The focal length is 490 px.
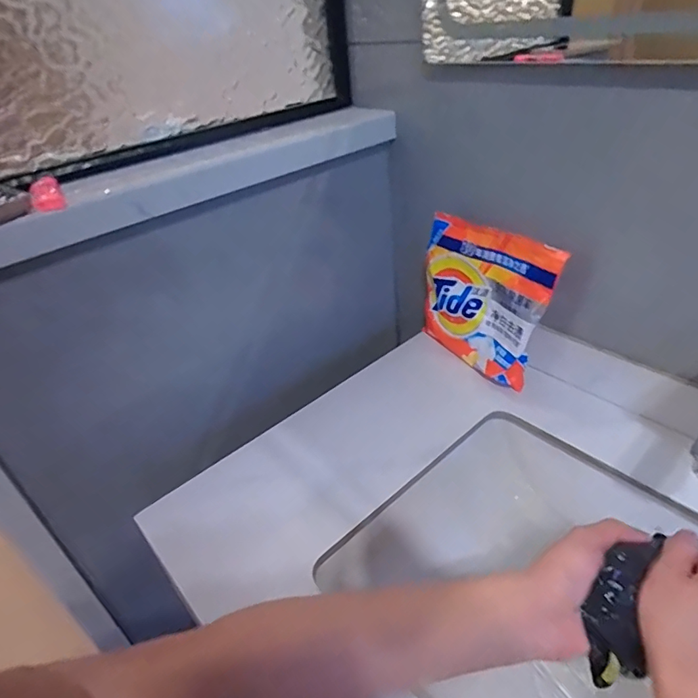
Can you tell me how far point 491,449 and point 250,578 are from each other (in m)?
0.32

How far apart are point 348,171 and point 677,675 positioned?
1.940ft

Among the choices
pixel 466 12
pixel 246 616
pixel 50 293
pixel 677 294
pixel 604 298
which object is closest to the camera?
pixel 246 616

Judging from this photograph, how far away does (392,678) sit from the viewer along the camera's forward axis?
1.146 feet

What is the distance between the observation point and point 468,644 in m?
0.36

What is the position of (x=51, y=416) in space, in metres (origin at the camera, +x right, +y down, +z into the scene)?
(-0.314, 0.071, 0.520)

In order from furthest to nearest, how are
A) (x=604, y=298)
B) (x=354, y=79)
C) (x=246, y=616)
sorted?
1. (x=354, y=79)
2. (x=604, y=298)
3. (x=246, y=616)

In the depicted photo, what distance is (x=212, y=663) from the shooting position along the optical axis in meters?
0.33

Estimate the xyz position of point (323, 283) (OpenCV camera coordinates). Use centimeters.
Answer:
(-3.7, -9.4, 70.8)

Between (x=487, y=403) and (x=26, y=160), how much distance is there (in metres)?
0.56

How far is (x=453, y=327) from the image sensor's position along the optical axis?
0.67 meters

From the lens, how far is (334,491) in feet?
1.73

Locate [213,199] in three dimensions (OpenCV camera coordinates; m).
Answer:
(-0.145, -0.160, 0.527)

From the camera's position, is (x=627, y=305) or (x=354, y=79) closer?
(x=627, y=305)

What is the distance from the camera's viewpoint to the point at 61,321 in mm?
467

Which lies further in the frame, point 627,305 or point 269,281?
point 269,281

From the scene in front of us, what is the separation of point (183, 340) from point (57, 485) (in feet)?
0.73

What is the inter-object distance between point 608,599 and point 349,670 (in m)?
0.20

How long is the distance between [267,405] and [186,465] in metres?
0.14

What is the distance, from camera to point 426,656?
1.160 feet

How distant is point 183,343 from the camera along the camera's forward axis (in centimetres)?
57.3

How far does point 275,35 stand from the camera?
2.011ft

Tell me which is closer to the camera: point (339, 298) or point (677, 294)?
point (677, 294)
